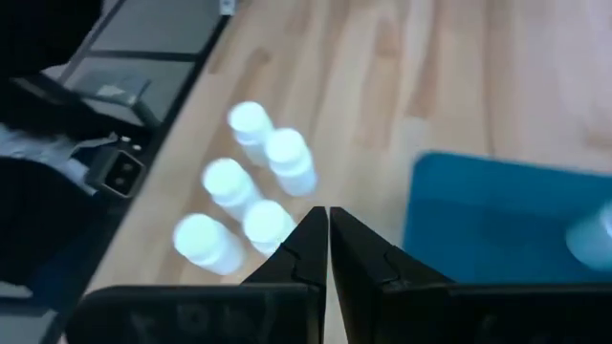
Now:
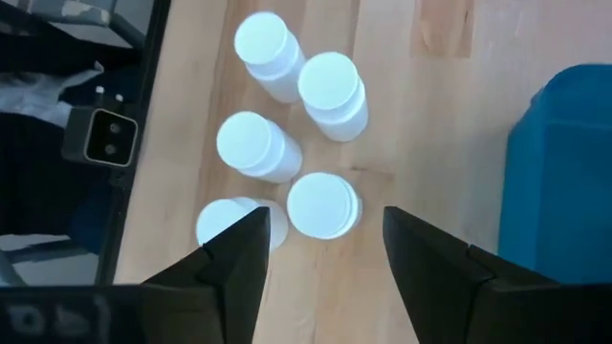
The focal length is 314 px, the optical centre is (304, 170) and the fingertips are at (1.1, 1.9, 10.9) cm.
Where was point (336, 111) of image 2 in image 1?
[288, 164]
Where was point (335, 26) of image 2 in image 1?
[301, 121]
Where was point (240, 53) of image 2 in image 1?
[230, 124]
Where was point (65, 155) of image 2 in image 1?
[87, 179]
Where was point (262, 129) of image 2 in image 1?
[237, 170]
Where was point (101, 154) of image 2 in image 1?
[112, 183]
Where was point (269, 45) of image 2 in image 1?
[251, 121]
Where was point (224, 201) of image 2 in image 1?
[201, 216]
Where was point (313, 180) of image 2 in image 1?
[265, 205]
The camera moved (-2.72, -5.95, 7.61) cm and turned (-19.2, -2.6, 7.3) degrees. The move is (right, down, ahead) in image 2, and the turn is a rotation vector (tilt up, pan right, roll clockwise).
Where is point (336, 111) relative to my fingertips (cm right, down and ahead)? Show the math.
Match in image 1: (288, 164)
Lens distortion: small
With the camera's turn undone = (288, 164) rotated by (19.2, 2.6, -7.3) degrees = (294, 56)
Disparity in y = 56 - 111 = -55 px
Pixels from centre = 56 - 170 = -114 px
Depth = (focal length × move down - pixels from centre × move ahead) / disparity = (314 × (-5.95) - (-114) × 7.61) / (-55) = (-1868.3 - (-867.54)) / (-55) = -1000.76 / (-55) = 18.2 cm
Right of the camera = (x - centre x) × depth / focal length = (336 - 304) × 18.2 / 314 = 1.9 cm
Down from the camera = (y - centre y) × depth / focal length = (111 - 170) × 18.2 / 314 = -3.4 cm
From the fingertips = (right, down, depth) - fingertips = (1.9, -3.4, 18.2) - (1.1, 1.9, 10.9) = (0.8, -5.3, 7.3) cm
Would the fingertips close on that exact spot? no
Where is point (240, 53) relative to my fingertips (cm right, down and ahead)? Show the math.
Match in image 1: (230, 124)
Lens distortion: small
With the camera's turn undone = (230, 124) rotated by (19.2, 2.6, -7.3) degrees = (225, 18)
Disparity in y = 18 - 53 = -35 px
Pixels from centre = 18 - 170 = -152 px
Depth = (focal length × move down - pixels from centre × move ahead) / disparity = (314 × (-5.95) - (-152) × 7.61) / (-35) = (-1868.3 - (-1156.72)) / (-35) = -711.58 / (-35) = 20.3 cm
Right of the camera = (x - centre x) × depth / focal length = (240 - 304) × 20.3 / 314 = -4.1 cm
Down from the camera = (y - centre y) × depth / focal length = (53 - 170) × 20.3 / 314 = -7.6 cm
From the fingertips = (right, down, depth) - fingertips = (-4.1, -7.6, 20.3) - (1.1, 1.9, 10.9) = (-5.2, -9.5, 9.4) cm
Would the fingertips close on that exact spot? no
